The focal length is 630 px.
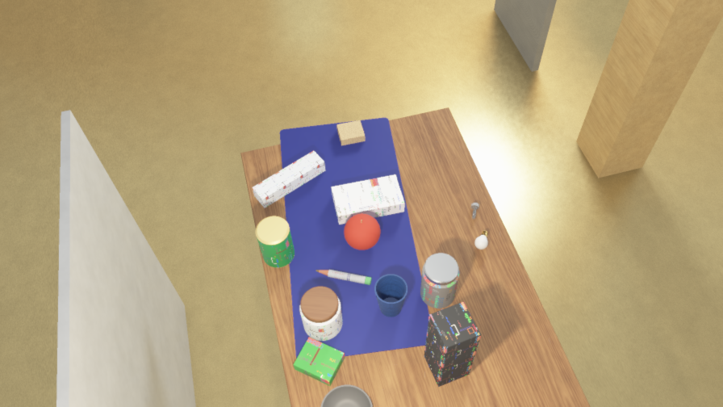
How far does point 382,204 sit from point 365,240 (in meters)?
0.12

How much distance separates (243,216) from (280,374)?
2.132ft

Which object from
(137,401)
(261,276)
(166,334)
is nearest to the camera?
(137,401)

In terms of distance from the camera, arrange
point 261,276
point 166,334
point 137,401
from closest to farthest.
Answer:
point 137,401 → point 166,334 → point 261,276

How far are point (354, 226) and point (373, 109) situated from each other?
1.39 metres

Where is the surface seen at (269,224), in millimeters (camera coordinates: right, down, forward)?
(-203, 45, 1391)

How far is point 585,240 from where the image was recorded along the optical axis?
2324mm

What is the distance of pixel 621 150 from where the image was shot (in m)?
2.36

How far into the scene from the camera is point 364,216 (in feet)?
4.72

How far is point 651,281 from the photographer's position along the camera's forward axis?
2.22 metres

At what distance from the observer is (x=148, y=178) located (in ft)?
8.37

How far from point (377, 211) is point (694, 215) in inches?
58.52

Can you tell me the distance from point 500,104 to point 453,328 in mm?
1767

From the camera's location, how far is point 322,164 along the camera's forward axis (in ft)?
5.20

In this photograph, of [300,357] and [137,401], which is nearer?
[300,357]

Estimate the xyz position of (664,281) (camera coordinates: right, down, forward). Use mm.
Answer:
(1059, 272, 2218)

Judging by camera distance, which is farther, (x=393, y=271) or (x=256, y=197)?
(x=256, y=197)

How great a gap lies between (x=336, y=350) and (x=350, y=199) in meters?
0.37

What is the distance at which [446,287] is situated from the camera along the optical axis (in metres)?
1.30

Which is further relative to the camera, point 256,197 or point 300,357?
point 256,197

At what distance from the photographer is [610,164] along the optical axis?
2.42 m

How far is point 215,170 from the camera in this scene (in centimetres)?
256.6

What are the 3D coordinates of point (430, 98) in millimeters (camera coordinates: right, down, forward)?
(300, -454, 2758)
